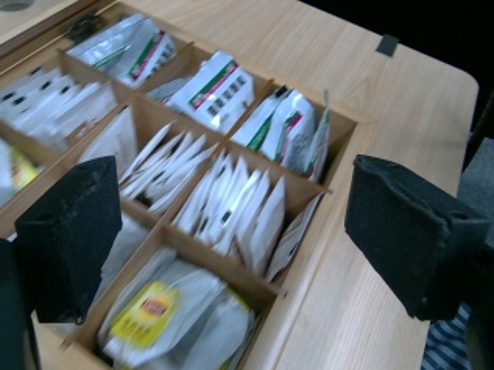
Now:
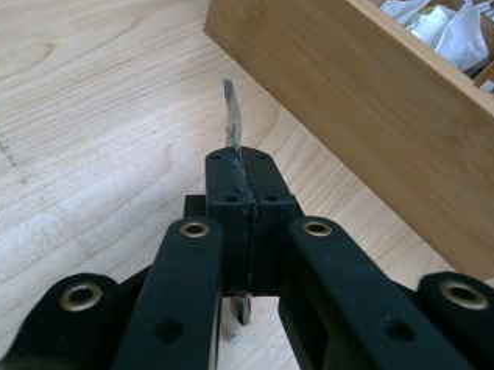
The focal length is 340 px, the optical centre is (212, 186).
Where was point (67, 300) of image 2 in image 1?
on the gripper
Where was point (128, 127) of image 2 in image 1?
out of view
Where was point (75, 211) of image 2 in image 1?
out of view
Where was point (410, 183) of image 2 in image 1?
out of view
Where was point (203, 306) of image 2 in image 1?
on the gripper
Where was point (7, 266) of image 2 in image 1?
out of view
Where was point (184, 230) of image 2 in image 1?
on the gripper
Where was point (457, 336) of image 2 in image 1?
on the gripper
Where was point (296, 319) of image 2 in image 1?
on the gripper
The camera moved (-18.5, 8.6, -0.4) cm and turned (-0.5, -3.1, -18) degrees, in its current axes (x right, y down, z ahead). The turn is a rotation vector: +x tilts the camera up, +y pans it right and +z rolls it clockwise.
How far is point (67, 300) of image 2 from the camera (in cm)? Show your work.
Same point in image 1: it moves with the camera, so can't triangulate
Depth ≈ 6.0 cm
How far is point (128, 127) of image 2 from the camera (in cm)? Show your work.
Same point in image 1: out of view, so can't triangulate
Depth ≈ 18.2 cm
